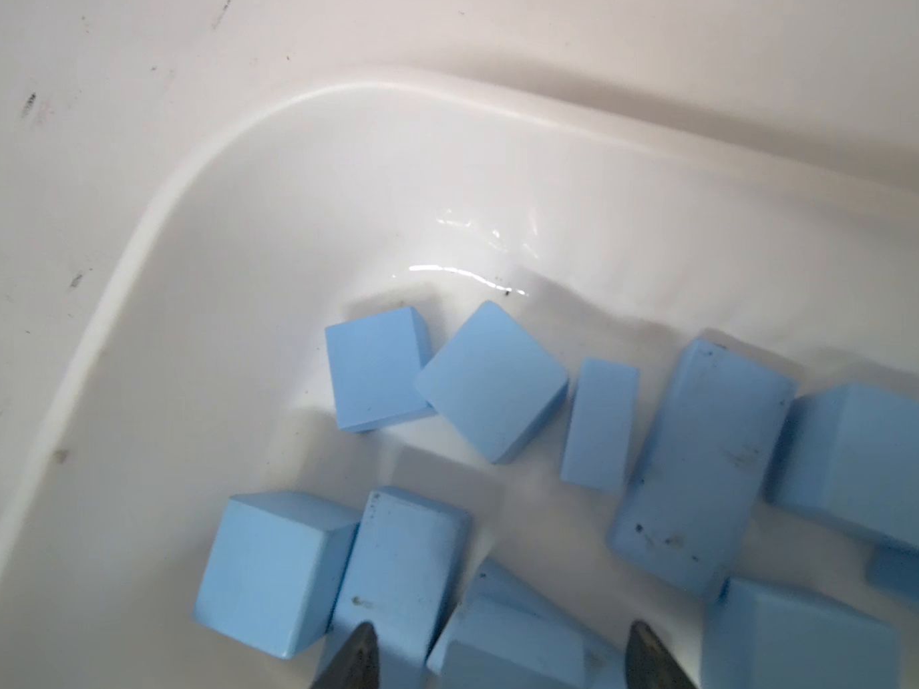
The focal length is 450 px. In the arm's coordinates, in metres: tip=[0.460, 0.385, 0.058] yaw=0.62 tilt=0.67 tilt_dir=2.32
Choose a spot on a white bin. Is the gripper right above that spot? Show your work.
White bin: pixel (72, 410)
Spot straight below the gripper: (504, 645)
Offset right in the image ≈ -0.086 m
Offset up in the image ≈ 0.043 m
Image right, in the arm's axes = (cos(yaw), sin(yaw)) = (cos(0.62), sin(0.62)) = (0.814, 0.581)
Image up, in the arm's axes = (-sin(yaw), cos(yaw)) = (-0.581, 0.814)
Move = offset right × image right + offset up × image up = -0.086 × (0.814, 0.581) + 0.043 × (-0.581, 0.814) = (-0.095, -0.015) m
New position = tip + move = (0.460, 0.385) + (-0.095, -0.015) = (0.365, 0.370) m
Distance to move = √((-0.095)² + (-0.015)²) = 0.096 m
Lined up (within 0.02 m)? 0.096 ≥ 0.02, so no
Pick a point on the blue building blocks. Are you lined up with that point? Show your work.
Blue building blocks: pixel (698, 465)
Spot straight below the gripper: (504, 645)
Offset right in the image ≈ 0.049 m
Offset up in the image ≈ 0.036 m
Image right, in the arm's axes = (cos(yaw), sin(yaw)) = (cos(0.62), sin(0.62)) = (0.814, 0.581)
Image up, in the arm's axes = (-sin(yaw), cos(yaw)) = (-0.581, 0.814)
Move = offset right × image right + offset up × image up = 0.049 × (0.814, 0.581) + 0.036 × (-0.581, 0.814) = (0.019, 0.058) m
New position = tip + move = (0.460, 0.385) + (0.019, 0.058) = (0.479, 0.443) m
Distance to move = √(0.019² + 0.058²) = 0.061 m
Lined up (within 0.02 m)? 0.061 ≥ 0.02, so no
